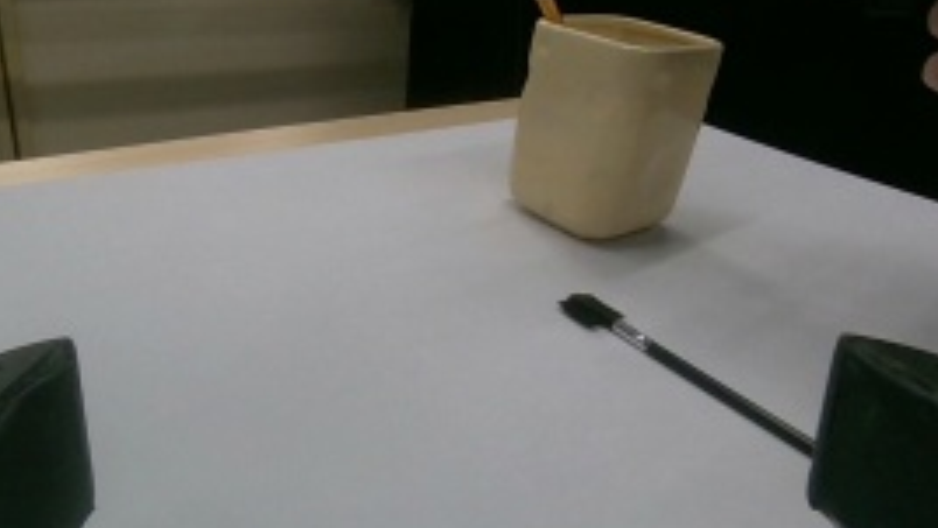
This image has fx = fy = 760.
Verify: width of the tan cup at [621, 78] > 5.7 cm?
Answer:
yep
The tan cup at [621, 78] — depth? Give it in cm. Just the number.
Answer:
38.7
